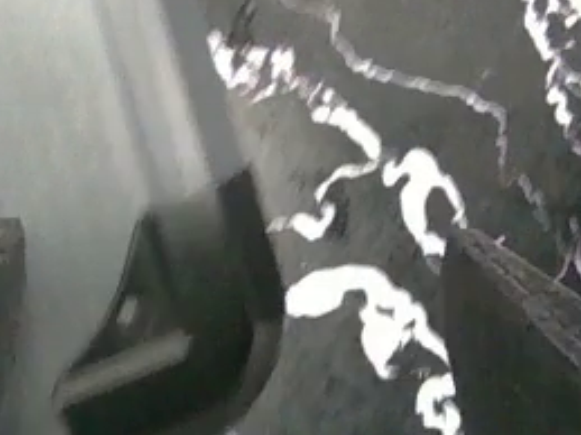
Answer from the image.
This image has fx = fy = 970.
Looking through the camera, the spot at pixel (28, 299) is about 15.8 cm away.
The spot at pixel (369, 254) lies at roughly 30.4 cm from the camera.
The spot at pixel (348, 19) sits 29.1 cm from the camera.
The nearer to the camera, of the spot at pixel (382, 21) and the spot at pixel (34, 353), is the spot at pixel (34, 353).
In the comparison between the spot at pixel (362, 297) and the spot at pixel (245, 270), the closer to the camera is the spot at pixel (245, 270).
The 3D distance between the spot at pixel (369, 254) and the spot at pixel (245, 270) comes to 13.5 cm.
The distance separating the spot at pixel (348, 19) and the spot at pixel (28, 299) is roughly 16.4 cm.
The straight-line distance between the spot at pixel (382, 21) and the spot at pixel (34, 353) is 17.4 cm.
